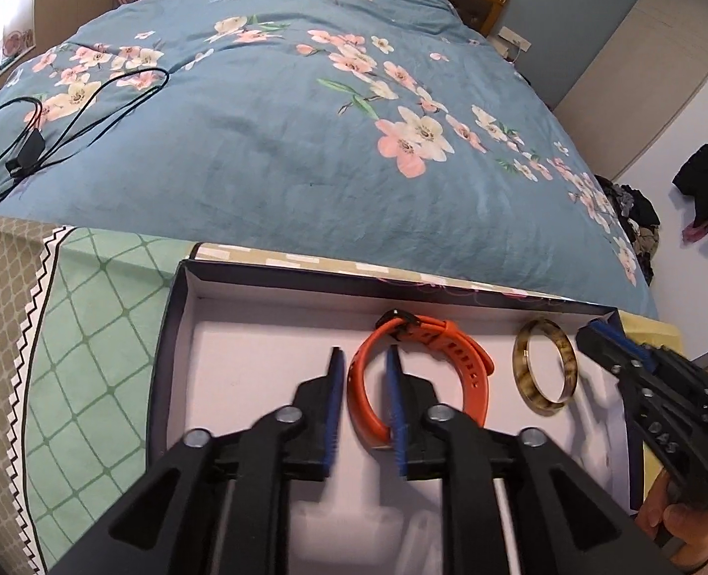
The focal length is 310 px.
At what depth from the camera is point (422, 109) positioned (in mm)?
388

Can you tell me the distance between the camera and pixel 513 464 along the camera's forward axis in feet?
0.20

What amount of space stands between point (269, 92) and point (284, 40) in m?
0.17

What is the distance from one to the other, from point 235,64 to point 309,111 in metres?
0.14

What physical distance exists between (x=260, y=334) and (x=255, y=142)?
205 mm

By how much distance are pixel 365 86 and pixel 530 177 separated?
1.110 feet

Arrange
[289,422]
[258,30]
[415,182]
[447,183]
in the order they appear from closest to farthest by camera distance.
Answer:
[289,422] → [415,182] → [447,183] → [258,30]

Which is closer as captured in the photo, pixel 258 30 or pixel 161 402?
pixel 161 402

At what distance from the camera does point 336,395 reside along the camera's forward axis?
9.4 cm

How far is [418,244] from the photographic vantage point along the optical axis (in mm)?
285

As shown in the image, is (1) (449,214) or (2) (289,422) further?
(1) (449,214)

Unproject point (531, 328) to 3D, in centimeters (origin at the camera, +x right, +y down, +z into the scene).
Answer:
(10.9, 2.6, 16.4)

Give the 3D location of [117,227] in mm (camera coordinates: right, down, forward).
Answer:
(-187, -46, 184)

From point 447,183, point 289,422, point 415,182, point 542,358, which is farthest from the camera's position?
point 447,183

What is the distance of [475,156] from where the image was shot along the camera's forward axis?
0.39 metres

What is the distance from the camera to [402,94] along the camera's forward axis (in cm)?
38.4

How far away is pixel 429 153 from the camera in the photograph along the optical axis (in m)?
0.33

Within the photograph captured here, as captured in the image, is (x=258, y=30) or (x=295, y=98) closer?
(x=295, y=98)

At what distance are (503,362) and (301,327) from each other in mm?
111

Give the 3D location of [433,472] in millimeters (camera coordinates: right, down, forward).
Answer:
(20, 47, 66)

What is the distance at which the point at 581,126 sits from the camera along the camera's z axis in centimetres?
149.3

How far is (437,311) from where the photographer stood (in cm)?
14.4

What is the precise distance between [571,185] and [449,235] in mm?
504
